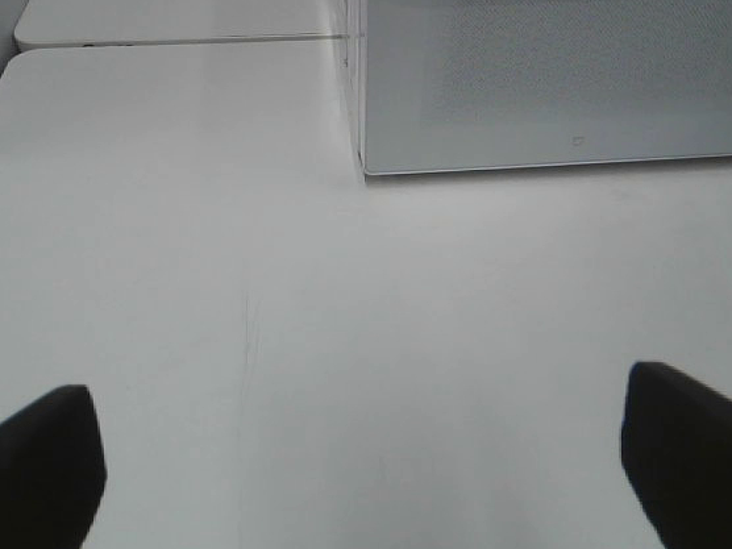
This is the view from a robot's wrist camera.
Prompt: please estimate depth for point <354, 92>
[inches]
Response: approx. 20.1 inches

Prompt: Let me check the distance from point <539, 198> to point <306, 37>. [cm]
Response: approx. 32.9 centimeters

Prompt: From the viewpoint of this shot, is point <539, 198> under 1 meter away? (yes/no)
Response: yes

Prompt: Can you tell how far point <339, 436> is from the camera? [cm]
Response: approx. 39.7 centimeters

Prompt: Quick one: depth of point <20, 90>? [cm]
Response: approx. 64.0 centimeters

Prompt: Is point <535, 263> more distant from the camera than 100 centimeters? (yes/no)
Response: no

